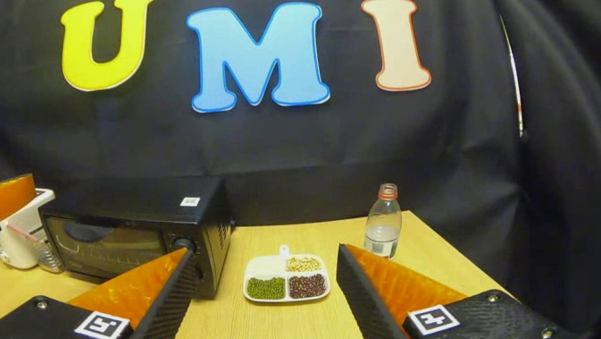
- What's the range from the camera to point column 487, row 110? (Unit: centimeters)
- Around 73.4 centimetres.
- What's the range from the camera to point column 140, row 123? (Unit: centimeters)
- Around 64.5 centimetres.
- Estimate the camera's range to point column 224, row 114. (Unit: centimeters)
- Around 66.6 centimetres.
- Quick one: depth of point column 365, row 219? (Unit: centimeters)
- Around 76.1 centimetres.
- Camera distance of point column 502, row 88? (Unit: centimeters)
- Around 72.8 centimetres.
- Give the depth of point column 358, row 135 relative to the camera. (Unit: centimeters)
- Around 71.8 centimetres.
